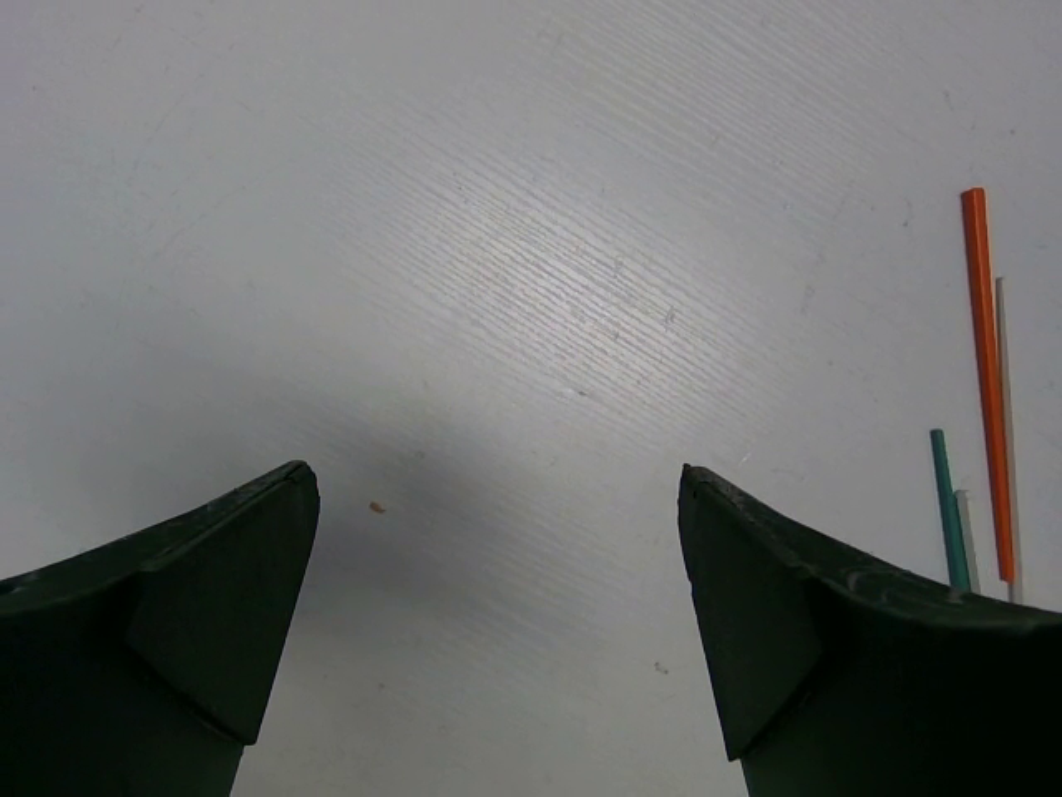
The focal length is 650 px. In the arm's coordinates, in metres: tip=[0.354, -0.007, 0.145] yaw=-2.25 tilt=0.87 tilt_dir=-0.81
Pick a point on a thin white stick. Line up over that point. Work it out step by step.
Thin white stick: pixel (1001, 331)
Spot straight below the gripper: (461, 435)
Error right in the picture: about 0.252 m
Error up in the picture: about 0.047 m
Picture right, in the arm's axes = (cos(yaw), sin(yaw)) = (cos(-2.25), sin(-2.25)) = (-0.628, -0.778)
Picture up, in the arm's axes = (-sin(yaw), cos(yaw)) = (0.778, -0.628)
Move = error right * picture right + error up * picture up = 0.252 * (-0.628, -0.778) + 0.047 * (0.778, -0.628) = (-0.122, -0.226) m
New position = tip + move = (0.354, -0.007) + (-0.122, -0.226) = (0.232, -0.233) m
Length of the move = sqrt((-0.122)^2 + (-0.226)^2) = 0.257 m
Lined up before moving (within 0.02 m)? 0.257 >= 0.02, so no
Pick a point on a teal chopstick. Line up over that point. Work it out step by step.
Teal chopstick: pixel (949, 507)
Spot straight below the gripper: (461, 435)
Error right in the picture: about 0.231 m
Error up in the picture: about -0.037 m
Picture right, in the arm's axes = (cos(yaw), sin(yaw)) = (cos(-2.25), sin(-2.25)) = (-0.628, -0.778)
Picture up, in the arm's axes = (-sin(yaw), cos(yaw)) = (0.778, -0.628)
Move = error right * picture right + error up * picture up = 0.231 * (-0.628, -0.778) + (-0.037) * (0.778, -0.628) = (-0.174, -0.156) m
New position = tip + move = (0.354, -0.007) + (-0.174, -0.156) = (0.180, -0.163) m
Length of the move = sqrt((-0.174)^2 + (-0.156)^2) = 0.234 m
Lined up before moving (within 0.02 m)? 0.234 >= 0.02, so no
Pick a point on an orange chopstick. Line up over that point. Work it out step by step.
Orange chopstick: pixel (974, 203)
Spot straight below the gripper: (461, 435)
Error right in the picture: about 0.232 m
Error up in the picture: about 0.105 m
Picture right, in the arm's axes = (cos(yaw), sin(yaw)) = (cos(-2.25), sin(-2.25)) = (-0.628, -0.778)
Picture up, in the arm's axes = (-sin(yaw), cos(yaw)) = (0.778, -0.628)
Move = error right * picture right + error up * picture up = 0.232 * (-0.628, -0.778) + 0.105 * (0.778, -0.628) = (-0.064, -0.246) m
New position = tip + move = (0.354, -0.007) + (-0.064, -0.246) = (0.290, -0.253) m
Length of the move = sqrt((-0.064)^2 + (-0.246)^2) = 0.254 m
Lined up before moving (within 0.02 m)? 0.254 >= 0.02, so no
